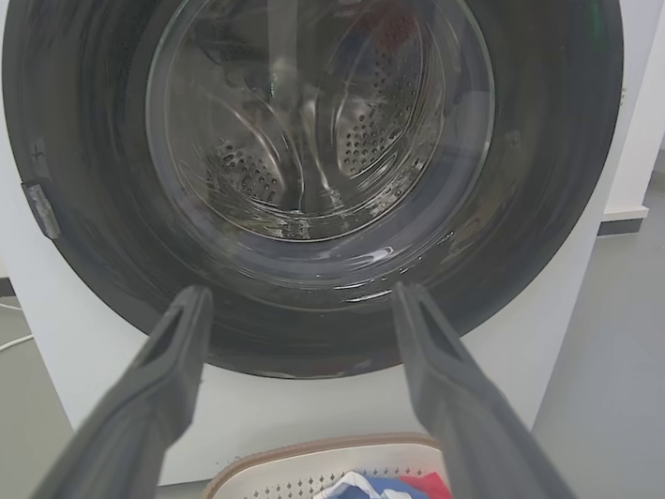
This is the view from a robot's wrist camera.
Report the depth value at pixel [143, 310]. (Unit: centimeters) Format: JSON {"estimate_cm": 42.8}
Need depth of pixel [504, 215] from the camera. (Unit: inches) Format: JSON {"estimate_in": 17.5}
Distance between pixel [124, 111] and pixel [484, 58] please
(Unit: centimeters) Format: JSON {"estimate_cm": 30.4}
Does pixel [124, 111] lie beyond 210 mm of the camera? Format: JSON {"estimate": true}
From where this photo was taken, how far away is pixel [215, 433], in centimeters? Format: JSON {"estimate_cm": 56.3}
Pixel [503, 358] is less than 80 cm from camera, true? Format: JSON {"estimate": true}
